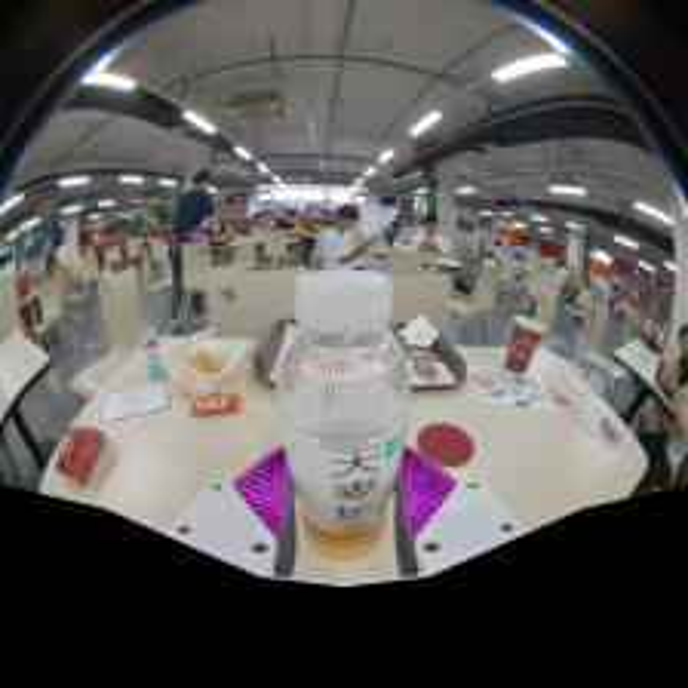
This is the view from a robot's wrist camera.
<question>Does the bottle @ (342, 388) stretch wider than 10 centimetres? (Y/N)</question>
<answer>N</answer>
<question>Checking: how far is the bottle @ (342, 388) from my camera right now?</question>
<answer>8.9 centimetres</answer>
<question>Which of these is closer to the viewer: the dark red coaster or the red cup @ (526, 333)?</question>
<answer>the dark red coaster</answer>
